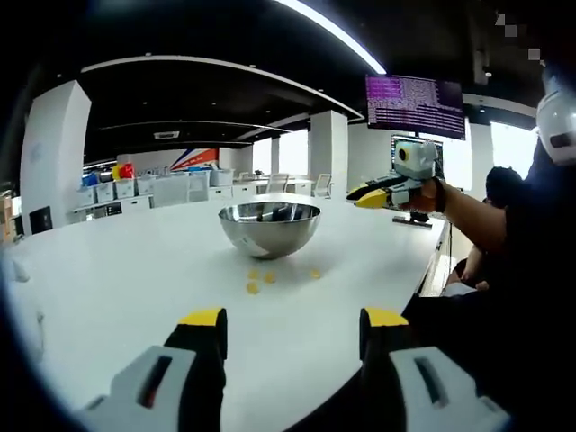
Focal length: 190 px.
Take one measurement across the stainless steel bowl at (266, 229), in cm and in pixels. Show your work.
Actual size ~ 15.7 cm
Edges: (224, 230), (314, 230)
Size in pixels = 314 - 224 = 90 px
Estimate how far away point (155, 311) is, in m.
0.18
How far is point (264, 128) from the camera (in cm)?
555.7
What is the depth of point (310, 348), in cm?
15.9
